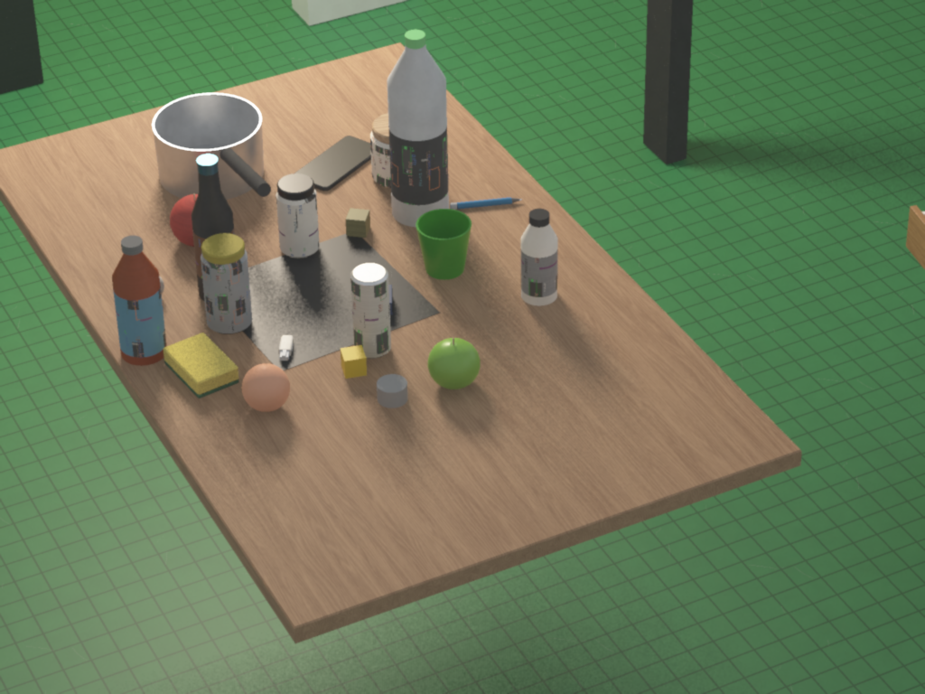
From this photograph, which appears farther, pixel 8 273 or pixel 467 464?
pixel 8 273

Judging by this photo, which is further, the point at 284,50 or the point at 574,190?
the point at 284,50

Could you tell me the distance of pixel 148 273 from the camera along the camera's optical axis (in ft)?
11.799

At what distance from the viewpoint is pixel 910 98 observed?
569.1 centimetres

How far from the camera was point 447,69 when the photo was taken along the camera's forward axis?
5826 millimetres

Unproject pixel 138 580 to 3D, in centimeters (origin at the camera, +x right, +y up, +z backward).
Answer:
(-55.9, -40.3, -445.8)

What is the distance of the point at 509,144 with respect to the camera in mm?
5568

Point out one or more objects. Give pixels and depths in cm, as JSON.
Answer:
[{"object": "pen", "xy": [483, 202], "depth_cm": 397.6}, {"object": "bottle", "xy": [539, 260], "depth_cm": 372.3}]

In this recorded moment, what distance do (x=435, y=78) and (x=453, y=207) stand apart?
24.4 cm

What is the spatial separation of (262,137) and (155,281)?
0.506 meters

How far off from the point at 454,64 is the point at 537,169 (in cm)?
47.6

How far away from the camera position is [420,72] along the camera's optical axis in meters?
3.797

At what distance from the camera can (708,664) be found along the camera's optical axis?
4.269 meters

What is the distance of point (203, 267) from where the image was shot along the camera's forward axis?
12.027ft

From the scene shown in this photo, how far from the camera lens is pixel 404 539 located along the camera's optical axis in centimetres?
336.0

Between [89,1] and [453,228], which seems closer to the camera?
[453,228]

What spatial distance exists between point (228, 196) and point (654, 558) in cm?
103.6

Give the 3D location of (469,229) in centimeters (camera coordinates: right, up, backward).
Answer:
(1.0, 17.3, -379.1)
